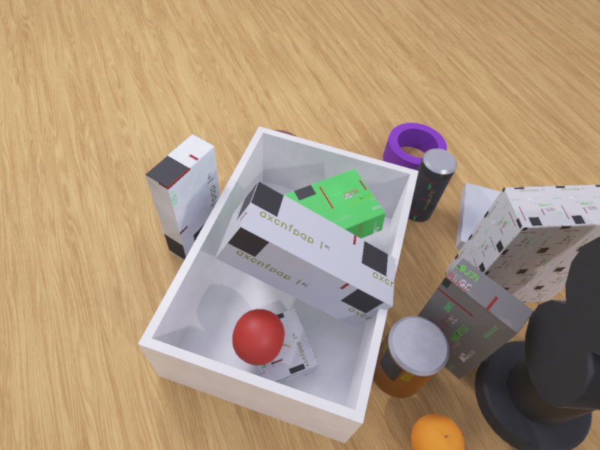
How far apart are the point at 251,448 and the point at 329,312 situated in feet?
0.64

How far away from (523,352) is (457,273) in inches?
7.84

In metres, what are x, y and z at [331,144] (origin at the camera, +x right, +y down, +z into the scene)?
(0.061, -0.158, 0.870)

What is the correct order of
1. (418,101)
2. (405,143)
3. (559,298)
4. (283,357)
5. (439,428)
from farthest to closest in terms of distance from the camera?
(418,101) > (405,143) > (559,298) > (283,357) > (439,428)

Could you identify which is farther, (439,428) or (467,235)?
(467,235)

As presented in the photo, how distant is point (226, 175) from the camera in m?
0.80

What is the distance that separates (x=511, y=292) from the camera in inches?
25.99

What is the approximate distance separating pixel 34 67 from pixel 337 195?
75.1cm

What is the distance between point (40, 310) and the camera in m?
0.64

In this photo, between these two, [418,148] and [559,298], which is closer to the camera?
[559,298]

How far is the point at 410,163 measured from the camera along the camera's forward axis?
794 mm

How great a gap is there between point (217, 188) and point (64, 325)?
289 millimetres

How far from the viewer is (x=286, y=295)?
67.3 centimetres

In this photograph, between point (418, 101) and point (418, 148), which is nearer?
point (418, 148)

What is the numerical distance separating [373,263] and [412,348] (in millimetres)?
111

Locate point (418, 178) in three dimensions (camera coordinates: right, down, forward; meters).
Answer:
(0.188, -0.075, 0.705)

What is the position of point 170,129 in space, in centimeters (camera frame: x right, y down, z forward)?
(-25.1, -18.6, 86.2)

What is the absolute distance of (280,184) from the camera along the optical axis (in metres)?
0.79

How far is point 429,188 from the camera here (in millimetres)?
698

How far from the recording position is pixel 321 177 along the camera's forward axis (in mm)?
744

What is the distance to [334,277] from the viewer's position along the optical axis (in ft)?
1.69

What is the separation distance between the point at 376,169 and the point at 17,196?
59.7cm

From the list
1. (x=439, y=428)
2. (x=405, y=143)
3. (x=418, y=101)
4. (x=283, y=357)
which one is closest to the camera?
(x=439, y=428)
